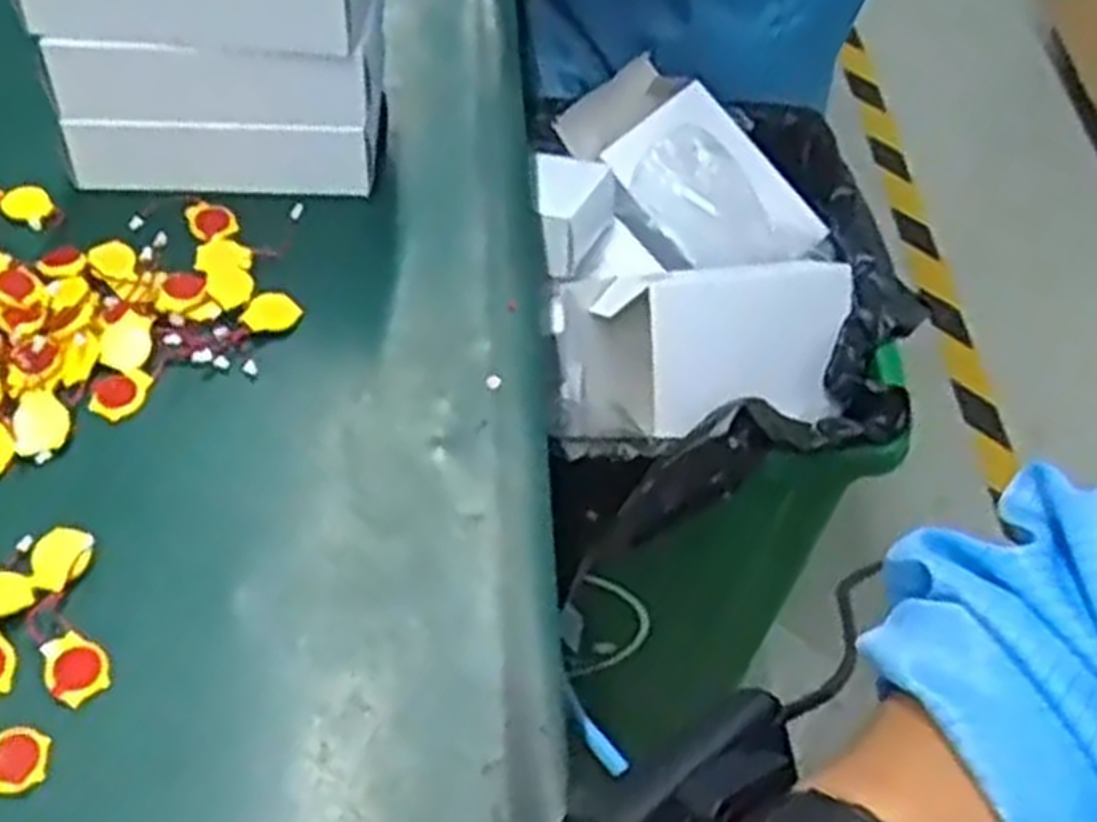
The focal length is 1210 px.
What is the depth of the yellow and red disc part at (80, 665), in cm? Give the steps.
Opposite edges: (72, 630), (72, 709)
True size ~ 2.7 cm
Size in the image = 709 - 630 = 79 px
Depth = focal length * true size / size in the image = 1210 * 2.7 / 79 = 41.4 cm
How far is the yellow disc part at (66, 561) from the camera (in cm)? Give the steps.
Opposite edges: (58, 527), (58, 595)
True size ~ 2.4 cm
Size in the image = 595 - 527 = 68 px
Depth = focal length * true size / size in the image = 1210 * 2.4 / 68 = 42.7 cm
